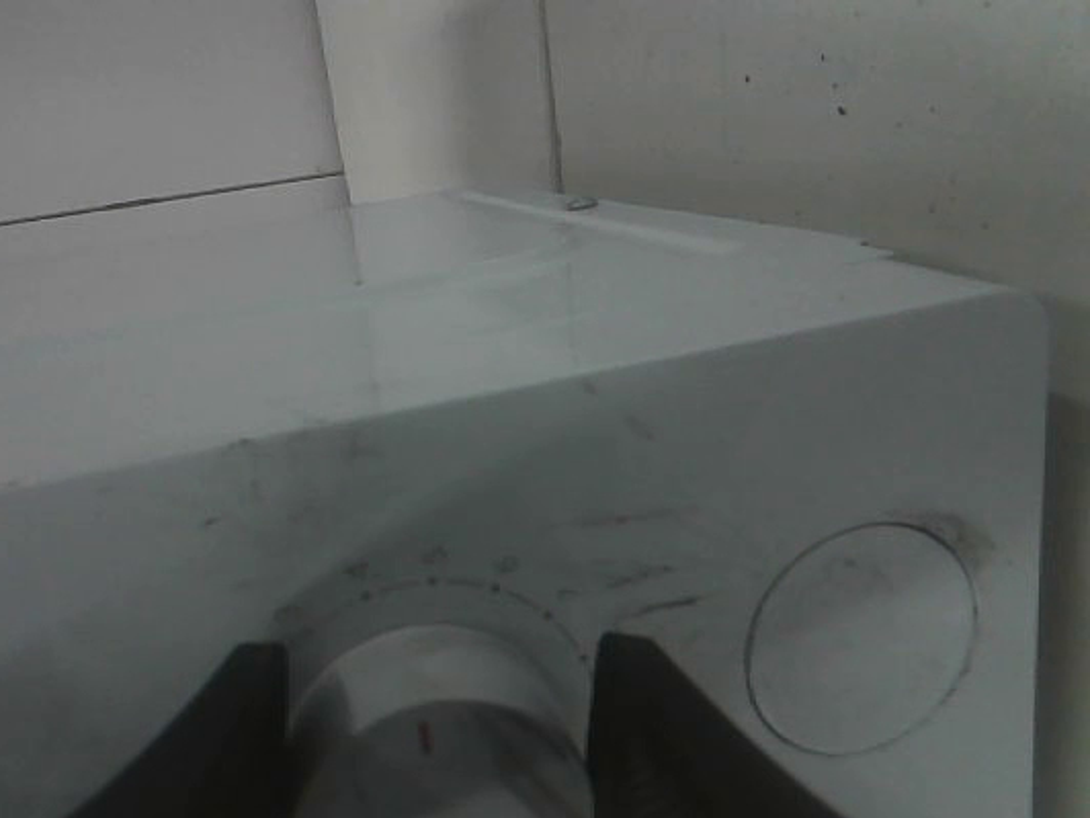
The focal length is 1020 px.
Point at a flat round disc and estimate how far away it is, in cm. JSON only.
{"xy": [863, 638], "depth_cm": 14.3}
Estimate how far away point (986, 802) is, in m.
0.157
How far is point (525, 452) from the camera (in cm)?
12.5
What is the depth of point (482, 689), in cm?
11.5
